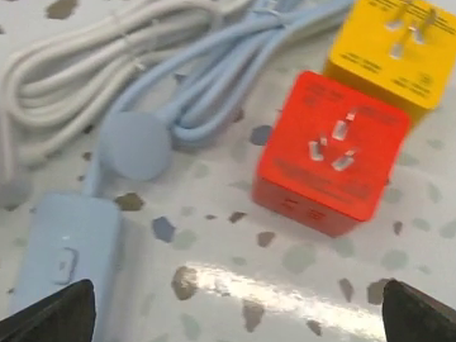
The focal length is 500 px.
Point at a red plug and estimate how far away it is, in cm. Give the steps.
Pixel: (328, 156)
Endpoints: (300, 222), (359, 93)
Span in the image = sqrt((359 - 300)^2 + (222 - 93)^2) = 142 px
Physical span: about 7.4 cm
Depth = focal length * physical span / span in the image = 500 * 7.4 / 142 = 26.1 cm
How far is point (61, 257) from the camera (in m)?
0.249
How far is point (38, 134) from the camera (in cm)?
29.3
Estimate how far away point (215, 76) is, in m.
0.282
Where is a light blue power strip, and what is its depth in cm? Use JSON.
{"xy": [72, 246], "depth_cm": 25.2}
